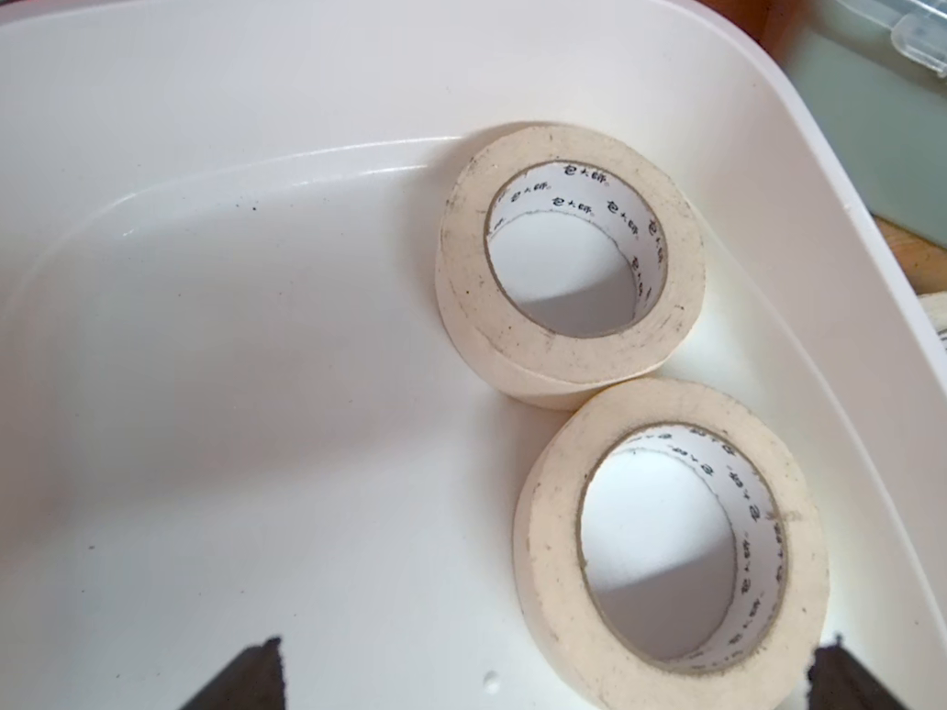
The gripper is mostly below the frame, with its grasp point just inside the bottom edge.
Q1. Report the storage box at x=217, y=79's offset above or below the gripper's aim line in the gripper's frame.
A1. 6.1 centimeters up

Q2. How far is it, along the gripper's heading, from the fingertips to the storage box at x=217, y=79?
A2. 18.6 centimeters

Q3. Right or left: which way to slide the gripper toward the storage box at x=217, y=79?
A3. left

